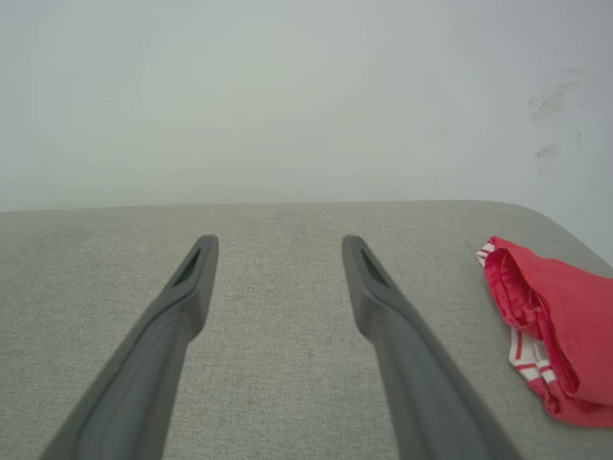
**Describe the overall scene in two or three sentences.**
Two dark gripper fingers reach over a mostly empty grey surface with a pale, plain wall behind it. At the right edge lies a bunched or folded red cloth item with some white stripes.

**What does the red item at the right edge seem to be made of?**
Soft fabric

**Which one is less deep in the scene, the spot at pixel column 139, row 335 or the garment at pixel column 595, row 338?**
the spot at pixel column 139, row 335

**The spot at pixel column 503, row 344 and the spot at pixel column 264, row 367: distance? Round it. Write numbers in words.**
twenty centimetres

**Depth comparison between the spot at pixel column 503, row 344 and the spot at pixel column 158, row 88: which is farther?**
the spot at pixel column 158, row 88

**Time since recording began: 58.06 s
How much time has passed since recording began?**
58.06 s

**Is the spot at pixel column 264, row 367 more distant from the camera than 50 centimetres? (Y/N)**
N

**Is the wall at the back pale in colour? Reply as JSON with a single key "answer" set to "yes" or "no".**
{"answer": "yes"}

